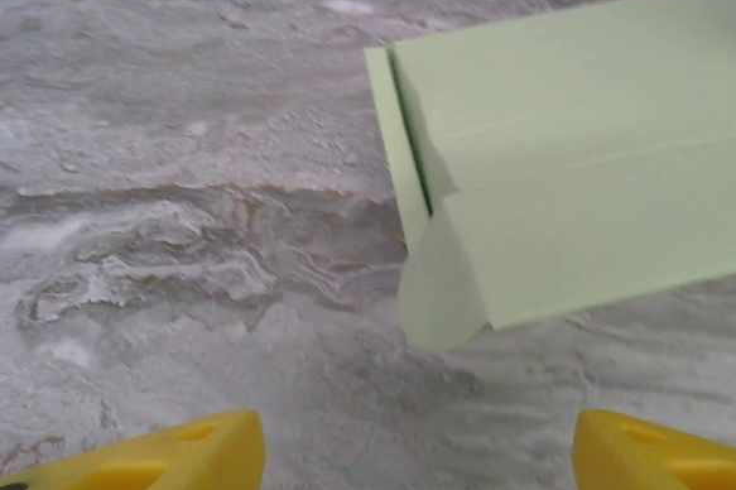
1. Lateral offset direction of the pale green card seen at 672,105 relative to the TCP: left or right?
right
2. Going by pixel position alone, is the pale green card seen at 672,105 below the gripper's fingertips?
no
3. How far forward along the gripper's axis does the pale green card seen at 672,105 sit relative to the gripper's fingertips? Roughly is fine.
around 3 inches
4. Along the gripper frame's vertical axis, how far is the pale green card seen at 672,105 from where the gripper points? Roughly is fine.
2 inches up
